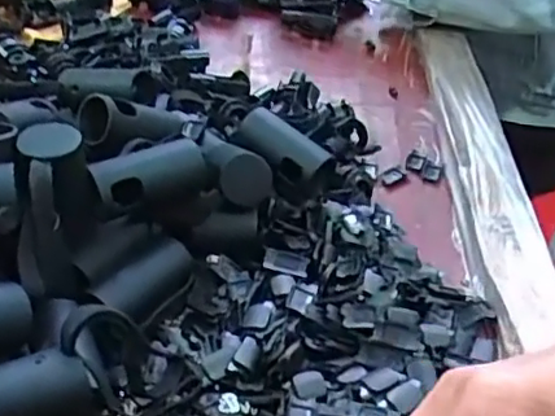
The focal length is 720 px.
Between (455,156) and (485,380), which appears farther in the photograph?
(455,156)

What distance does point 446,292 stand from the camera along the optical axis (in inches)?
16.40

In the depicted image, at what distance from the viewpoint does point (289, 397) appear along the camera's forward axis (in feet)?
1.08

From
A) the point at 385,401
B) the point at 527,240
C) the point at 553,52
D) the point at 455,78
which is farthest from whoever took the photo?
the point at 553,52

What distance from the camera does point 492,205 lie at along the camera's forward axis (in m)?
0.47

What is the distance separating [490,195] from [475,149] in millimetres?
50

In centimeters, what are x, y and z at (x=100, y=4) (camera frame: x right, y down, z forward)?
(-16.0, -18.4, 67.0)

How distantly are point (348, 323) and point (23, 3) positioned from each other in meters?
0.46

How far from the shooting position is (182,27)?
2.084 ft

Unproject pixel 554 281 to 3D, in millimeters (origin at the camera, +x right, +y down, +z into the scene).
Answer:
(162, 43, 419)

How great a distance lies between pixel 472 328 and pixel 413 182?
147mm

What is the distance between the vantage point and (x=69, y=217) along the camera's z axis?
37.4cm

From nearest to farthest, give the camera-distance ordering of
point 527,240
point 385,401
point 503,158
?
point 385,401
point 527,240
point 503,158

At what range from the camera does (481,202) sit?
470 millimetres

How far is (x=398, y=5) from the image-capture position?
26.62 inches

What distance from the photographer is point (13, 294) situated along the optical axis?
320 mm

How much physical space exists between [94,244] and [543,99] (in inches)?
20.03

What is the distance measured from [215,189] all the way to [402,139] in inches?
7.85

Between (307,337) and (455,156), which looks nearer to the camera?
(307,337)

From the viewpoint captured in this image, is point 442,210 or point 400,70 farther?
point 400,70

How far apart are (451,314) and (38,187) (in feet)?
0.72

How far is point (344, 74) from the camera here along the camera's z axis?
644mm

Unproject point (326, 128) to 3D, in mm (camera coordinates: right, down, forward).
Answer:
(34, -55, 510)
